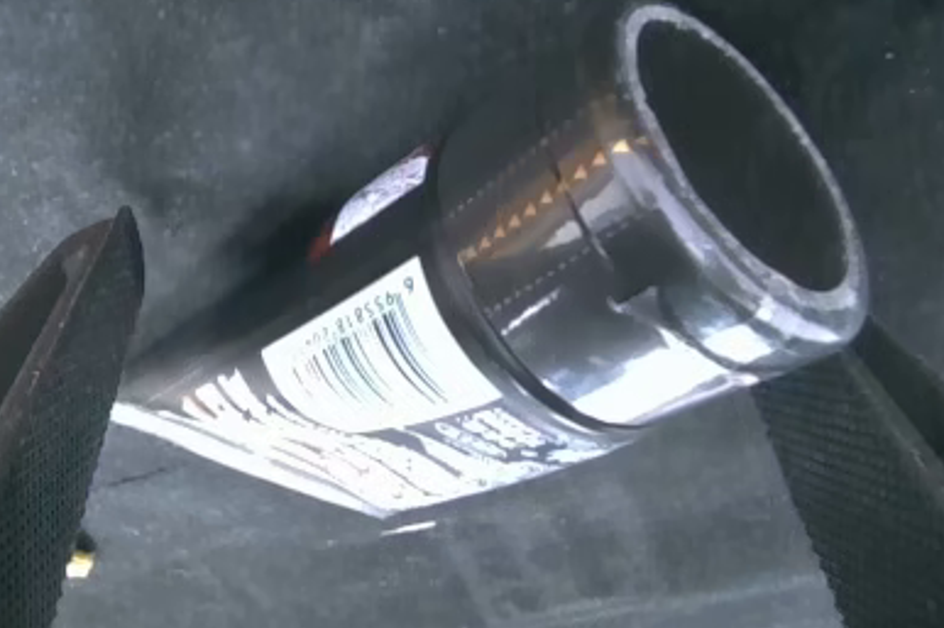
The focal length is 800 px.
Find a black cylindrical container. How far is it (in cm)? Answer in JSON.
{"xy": [593, 265], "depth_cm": 8.1}
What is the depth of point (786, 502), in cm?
18.5
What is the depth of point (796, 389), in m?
0.10
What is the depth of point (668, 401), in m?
0.09
